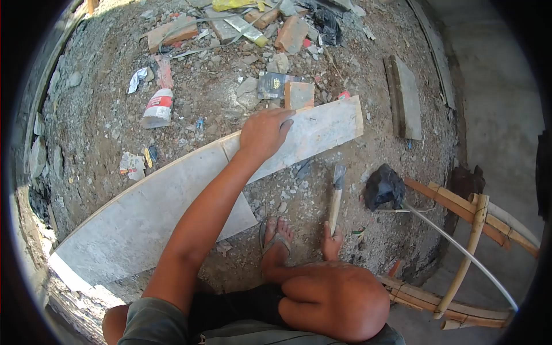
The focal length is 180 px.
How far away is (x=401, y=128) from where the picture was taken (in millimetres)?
648

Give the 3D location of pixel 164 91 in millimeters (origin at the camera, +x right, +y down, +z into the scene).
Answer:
(-315, -229, 364)

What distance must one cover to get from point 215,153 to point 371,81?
676 millimetres

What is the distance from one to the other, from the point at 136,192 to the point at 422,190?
108.5 centimetres

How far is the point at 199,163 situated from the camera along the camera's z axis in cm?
36.9

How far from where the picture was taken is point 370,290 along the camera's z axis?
17.6 centimetres

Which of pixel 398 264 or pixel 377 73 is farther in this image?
pixel 398 264

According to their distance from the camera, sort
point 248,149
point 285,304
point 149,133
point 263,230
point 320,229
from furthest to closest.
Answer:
point 320,229 > point 263,230 > point 149,133 > point 248,149 > point 285,304

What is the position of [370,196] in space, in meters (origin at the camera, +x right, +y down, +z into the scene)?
(0.323, 0.076, 0.579)

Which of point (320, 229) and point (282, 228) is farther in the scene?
point (320, 229)

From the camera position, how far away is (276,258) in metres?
0.50

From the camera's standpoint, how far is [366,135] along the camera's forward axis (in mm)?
617

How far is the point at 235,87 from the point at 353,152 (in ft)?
1.49

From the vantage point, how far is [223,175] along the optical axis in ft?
1.07

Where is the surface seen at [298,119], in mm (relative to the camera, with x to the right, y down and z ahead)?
(45, -137, 423)

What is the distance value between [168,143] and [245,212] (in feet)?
0.96

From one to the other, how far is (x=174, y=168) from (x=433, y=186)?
0.98 m

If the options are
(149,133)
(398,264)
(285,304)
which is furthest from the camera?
(398,264)

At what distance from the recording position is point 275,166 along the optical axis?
44.1 centimetres

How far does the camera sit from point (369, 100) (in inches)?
24.13

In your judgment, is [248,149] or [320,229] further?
[320,229]

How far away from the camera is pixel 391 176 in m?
0.59

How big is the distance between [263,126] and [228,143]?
0.314ft
